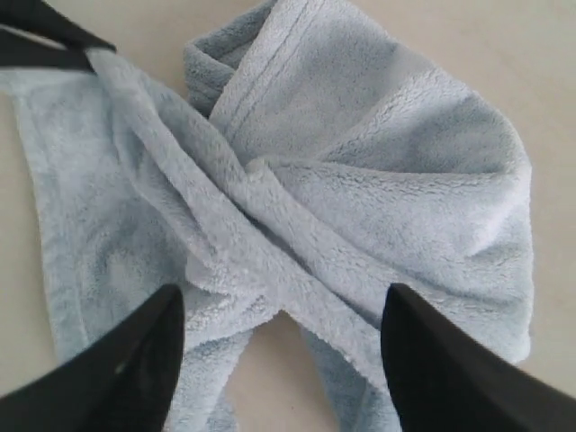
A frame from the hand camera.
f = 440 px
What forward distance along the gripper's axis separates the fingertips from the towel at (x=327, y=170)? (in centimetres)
~9.2 centimetres.
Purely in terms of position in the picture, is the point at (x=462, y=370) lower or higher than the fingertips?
Lower.
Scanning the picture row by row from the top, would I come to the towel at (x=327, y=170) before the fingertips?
Yes.
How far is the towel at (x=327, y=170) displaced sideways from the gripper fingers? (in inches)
Right: 0.8 inches.
